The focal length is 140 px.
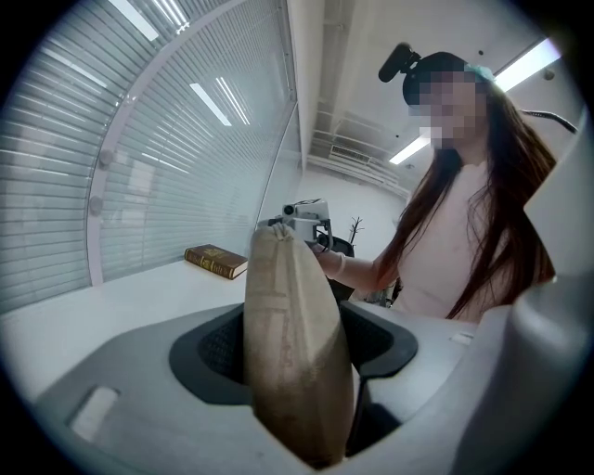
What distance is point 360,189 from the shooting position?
12.245ft

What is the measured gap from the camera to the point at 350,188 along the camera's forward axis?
3718 millimetres

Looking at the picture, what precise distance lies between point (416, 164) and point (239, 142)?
3.88m

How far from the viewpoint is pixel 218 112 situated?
15.93 inches

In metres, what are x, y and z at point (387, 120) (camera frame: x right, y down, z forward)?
(1.707, -2.172, 1.941)

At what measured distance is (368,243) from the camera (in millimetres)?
3656

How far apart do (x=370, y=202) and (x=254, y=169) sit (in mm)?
3745

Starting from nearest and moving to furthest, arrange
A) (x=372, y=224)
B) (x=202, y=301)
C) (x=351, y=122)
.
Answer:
1. (x=202, y=301)
2. (x=351, y=122)
3. (x=372, y=224)

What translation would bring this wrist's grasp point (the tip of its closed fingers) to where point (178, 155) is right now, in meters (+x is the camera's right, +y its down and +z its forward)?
(-0.387, -0.305, 0.221)

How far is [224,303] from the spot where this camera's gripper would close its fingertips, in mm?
330

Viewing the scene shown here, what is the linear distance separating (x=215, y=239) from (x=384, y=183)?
159.98 inches

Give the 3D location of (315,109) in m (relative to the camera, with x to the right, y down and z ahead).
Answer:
(0.330, -2.360, 2.104)

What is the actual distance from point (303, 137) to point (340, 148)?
4.515ft

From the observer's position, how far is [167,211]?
356 mm

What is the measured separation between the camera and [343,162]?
3159 millimetres

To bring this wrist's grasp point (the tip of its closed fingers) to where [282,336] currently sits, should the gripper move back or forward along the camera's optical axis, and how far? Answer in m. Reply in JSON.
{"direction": "back", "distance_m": 0.037}

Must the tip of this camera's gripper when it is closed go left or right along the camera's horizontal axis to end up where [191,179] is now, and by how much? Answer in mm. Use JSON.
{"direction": "left", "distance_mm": 395}

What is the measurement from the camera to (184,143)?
33.0 centimetres

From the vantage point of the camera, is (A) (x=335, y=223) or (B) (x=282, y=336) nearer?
(B) (x=282, y=336)

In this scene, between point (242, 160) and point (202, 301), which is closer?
point (202, 301)

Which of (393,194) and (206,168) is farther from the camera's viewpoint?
(393,194)

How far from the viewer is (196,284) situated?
358 mm

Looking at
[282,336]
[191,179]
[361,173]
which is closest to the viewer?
[282,336]

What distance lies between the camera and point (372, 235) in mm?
3675

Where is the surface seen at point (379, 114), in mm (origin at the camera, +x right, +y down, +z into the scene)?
(1512, -2225, 1900)

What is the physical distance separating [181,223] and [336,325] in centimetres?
58.0

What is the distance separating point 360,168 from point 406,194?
5.503ft
